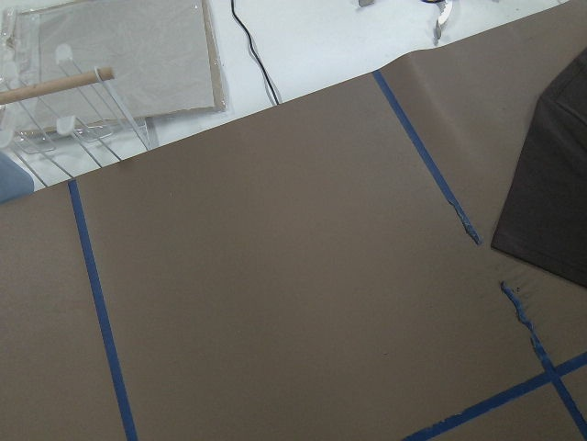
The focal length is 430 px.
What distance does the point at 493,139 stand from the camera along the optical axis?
1.691ft

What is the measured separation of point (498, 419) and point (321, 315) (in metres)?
0.195

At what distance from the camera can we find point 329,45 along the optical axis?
700 millimetres

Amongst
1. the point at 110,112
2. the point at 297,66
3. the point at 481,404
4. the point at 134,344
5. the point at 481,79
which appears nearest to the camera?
the point at 481,404

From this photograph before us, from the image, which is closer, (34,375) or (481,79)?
(34,375)

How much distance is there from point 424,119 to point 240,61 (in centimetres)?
32.7

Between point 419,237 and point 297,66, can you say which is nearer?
point 419,237

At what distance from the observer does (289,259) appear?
470 millimetres

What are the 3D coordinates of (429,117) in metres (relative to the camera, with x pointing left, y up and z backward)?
(-0.168, 0.131, -0.528)

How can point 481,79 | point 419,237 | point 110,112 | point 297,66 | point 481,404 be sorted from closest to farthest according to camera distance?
point 481,404 → point 419,237 → point 481,79 → point 110,112 → point 297,66

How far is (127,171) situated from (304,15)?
421 millimetres

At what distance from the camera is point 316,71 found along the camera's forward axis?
2.239 ft

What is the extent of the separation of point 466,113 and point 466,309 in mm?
243

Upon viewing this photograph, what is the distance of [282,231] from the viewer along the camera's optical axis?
0.481m

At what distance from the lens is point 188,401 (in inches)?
16.63

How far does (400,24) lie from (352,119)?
0.293 m

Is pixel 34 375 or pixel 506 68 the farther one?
pixel 506 68

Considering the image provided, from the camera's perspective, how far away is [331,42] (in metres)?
0.703

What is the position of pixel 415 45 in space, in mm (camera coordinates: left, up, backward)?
(-197, 289, -695)

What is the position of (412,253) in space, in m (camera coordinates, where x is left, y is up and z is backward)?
(-0.130, -0.033, -0.469)

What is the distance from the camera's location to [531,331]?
0.436m

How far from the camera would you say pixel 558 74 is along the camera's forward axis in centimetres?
54.6

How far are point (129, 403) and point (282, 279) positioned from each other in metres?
0.196
